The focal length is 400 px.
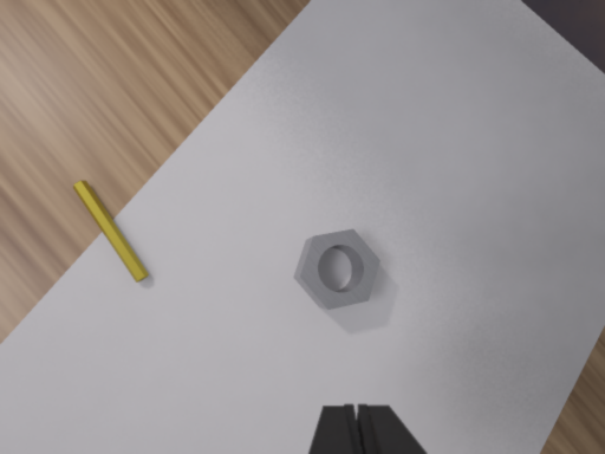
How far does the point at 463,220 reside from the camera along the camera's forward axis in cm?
24.5

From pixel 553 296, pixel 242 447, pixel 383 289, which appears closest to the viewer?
pixel 242 447

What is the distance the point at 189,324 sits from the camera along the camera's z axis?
20.7 centimetres

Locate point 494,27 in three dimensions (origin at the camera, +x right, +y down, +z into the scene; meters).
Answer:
(0.131, -0.136, 0.269)

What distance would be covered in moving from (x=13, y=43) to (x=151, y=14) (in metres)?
0.073

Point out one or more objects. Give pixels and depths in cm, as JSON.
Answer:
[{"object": "nut", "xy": [358, 264], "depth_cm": 21.5}]

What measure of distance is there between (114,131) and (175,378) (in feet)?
0.440

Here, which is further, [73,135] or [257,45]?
[257,45]

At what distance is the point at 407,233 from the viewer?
237mm

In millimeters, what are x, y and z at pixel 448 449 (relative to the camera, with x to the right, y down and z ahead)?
(83, 126, 224)

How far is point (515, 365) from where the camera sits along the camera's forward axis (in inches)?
9.39

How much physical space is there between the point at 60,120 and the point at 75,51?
0.040 metres

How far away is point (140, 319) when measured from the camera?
0.664 feet

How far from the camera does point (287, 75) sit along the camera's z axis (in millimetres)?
236

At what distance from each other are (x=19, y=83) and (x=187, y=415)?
0.633 ft

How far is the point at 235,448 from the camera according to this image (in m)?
0.203

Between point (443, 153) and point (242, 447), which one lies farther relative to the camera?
point (443, 153)

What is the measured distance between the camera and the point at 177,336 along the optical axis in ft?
0.672
